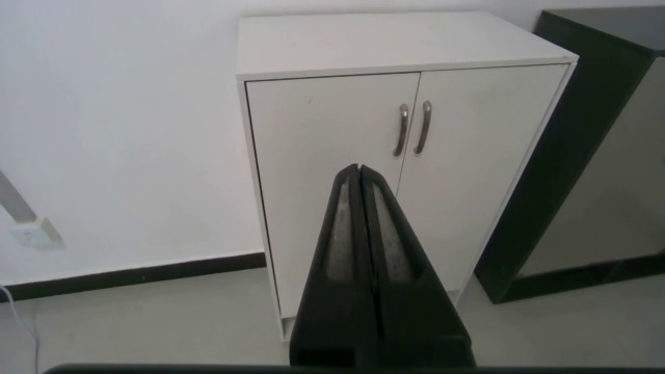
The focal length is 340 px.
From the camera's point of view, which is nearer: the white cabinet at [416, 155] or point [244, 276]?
the white cabinet at [416, 155]

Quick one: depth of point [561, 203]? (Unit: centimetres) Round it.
73 centimetres

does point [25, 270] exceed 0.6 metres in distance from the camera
yes

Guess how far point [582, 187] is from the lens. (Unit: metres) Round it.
0.71 metres

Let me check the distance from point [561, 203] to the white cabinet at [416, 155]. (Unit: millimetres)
402 millimetres

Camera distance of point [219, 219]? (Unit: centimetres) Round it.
92 centimetres

